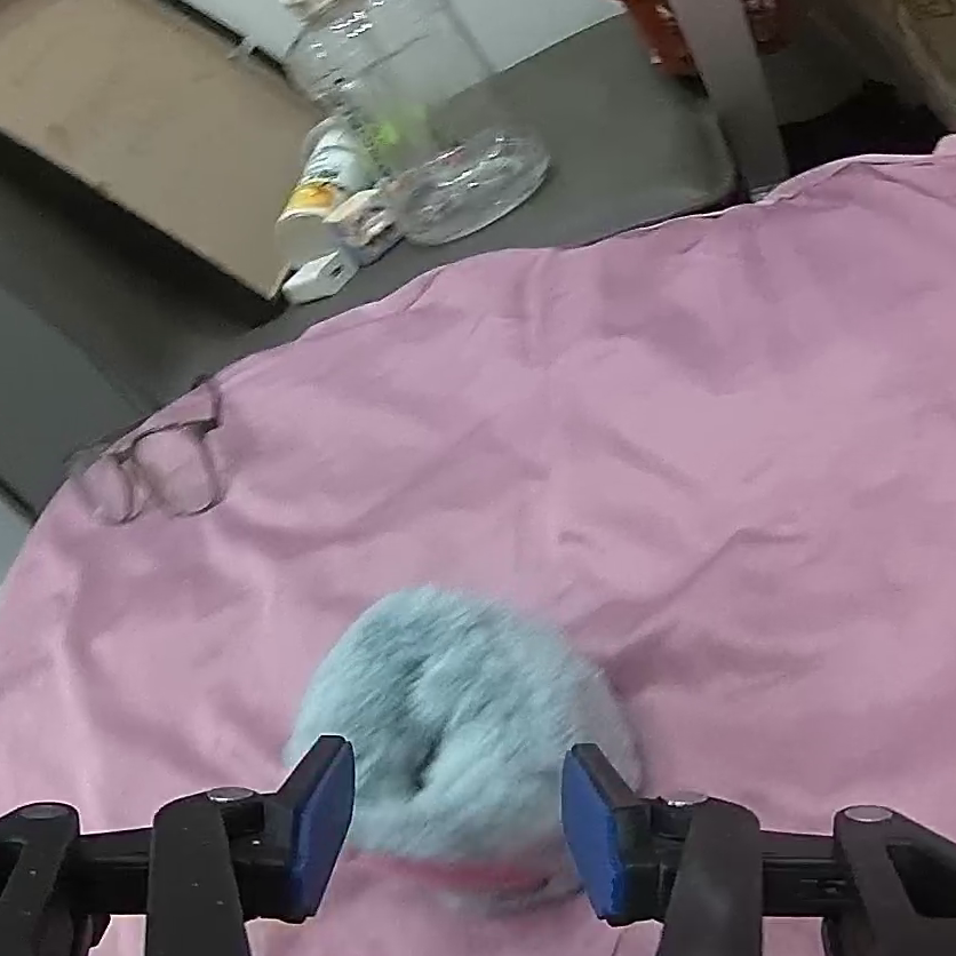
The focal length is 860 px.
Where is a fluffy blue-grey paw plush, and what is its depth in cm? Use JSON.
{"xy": [457, 699], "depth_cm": 20.7}
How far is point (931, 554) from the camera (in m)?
0.21
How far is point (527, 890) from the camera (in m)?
0.21
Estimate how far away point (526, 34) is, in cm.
74.9
